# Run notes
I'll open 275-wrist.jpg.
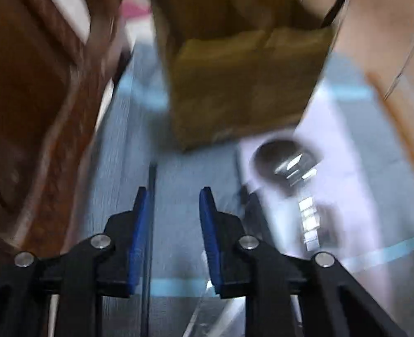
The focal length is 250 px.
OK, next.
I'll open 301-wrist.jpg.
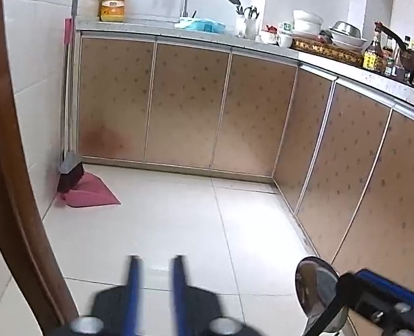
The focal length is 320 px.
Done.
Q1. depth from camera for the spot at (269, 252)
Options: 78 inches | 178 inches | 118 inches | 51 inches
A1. 51 inches

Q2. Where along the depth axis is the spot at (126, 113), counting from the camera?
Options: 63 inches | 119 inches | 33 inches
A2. 63 inches

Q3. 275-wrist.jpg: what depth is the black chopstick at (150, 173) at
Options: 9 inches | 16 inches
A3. 9 inches

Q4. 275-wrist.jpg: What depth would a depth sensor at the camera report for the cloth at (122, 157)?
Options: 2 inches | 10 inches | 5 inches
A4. 10 inches

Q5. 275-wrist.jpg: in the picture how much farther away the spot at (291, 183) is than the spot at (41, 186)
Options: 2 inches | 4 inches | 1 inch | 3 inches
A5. 4 inches

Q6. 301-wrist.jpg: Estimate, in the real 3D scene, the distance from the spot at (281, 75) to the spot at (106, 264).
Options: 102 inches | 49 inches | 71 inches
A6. 49 inches

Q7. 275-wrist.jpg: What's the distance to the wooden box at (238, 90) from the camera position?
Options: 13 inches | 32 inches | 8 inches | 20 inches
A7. 8 inches

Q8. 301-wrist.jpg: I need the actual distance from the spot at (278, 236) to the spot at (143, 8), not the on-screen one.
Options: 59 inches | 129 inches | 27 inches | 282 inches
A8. 59 inches

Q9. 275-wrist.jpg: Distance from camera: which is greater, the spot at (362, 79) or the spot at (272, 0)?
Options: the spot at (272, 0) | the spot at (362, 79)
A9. the spot at (362, 79)

